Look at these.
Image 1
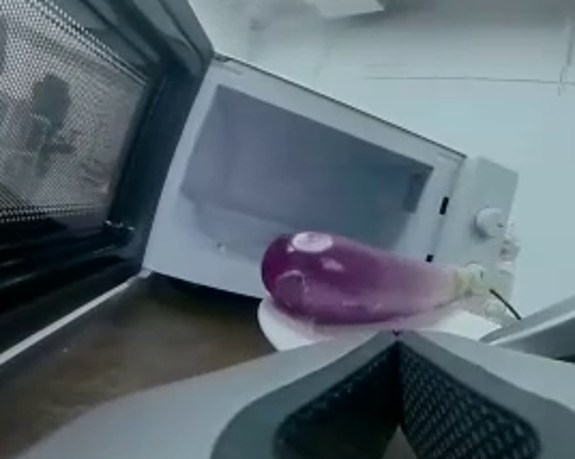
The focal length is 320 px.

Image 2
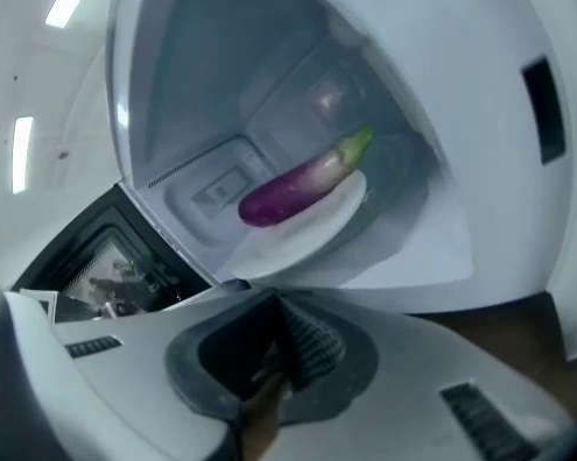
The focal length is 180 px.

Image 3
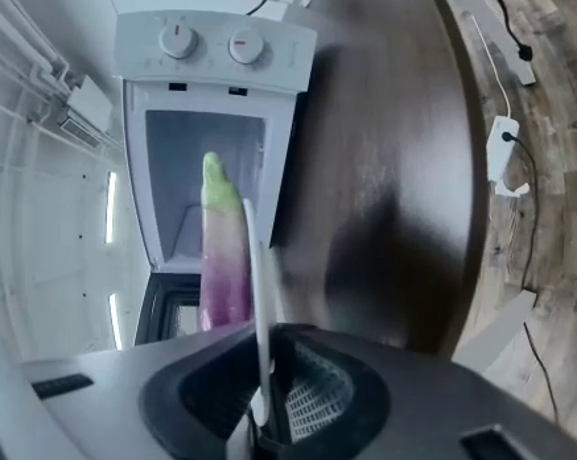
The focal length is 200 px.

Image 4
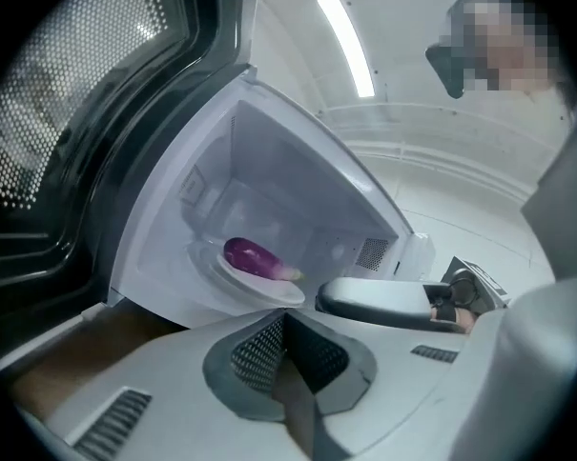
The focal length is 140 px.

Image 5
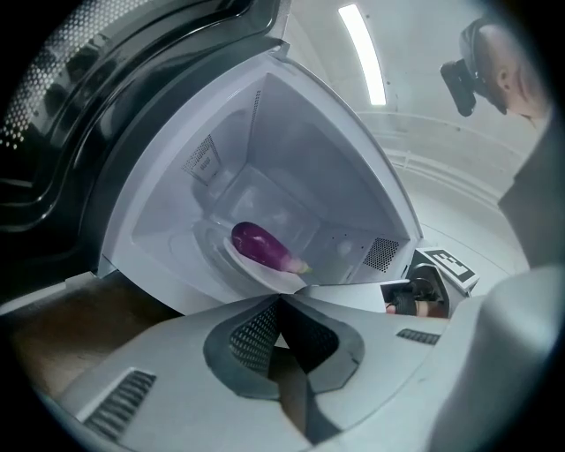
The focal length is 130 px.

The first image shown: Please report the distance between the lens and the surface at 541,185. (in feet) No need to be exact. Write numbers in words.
five feet
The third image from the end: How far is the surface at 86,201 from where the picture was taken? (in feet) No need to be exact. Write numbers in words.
eight feet
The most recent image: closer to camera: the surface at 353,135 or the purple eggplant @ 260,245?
the surface at 353,135
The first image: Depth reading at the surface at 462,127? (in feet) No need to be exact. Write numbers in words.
seven feet
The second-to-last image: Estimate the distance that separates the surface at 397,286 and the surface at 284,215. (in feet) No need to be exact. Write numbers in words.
one foot
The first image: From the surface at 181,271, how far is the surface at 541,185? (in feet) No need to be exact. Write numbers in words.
seven feet
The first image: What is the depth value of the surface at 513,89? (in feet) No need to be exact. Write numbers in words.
six feet
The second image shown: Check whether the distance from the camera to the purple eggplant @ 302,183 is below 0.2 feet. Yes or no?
no
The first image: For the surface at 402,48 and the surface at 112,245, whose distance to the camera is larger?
the surface at 402,48
